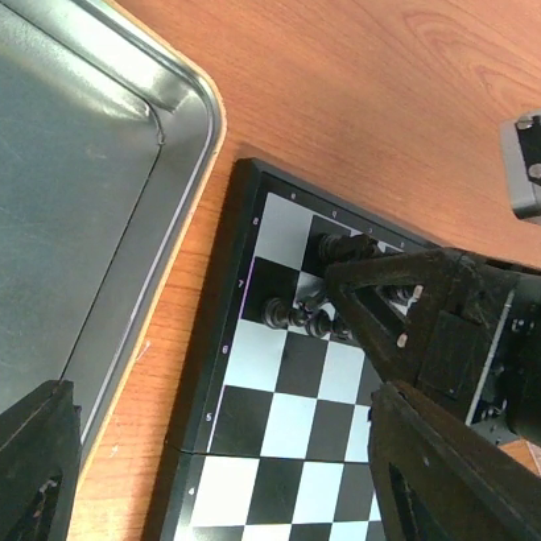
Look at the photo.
lateral move to align with the board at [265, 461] - right: 0.021m
gripper advance to level with the board - 0.113m
required vertical gripper shift to the board, wrist frame - down: 0.143m
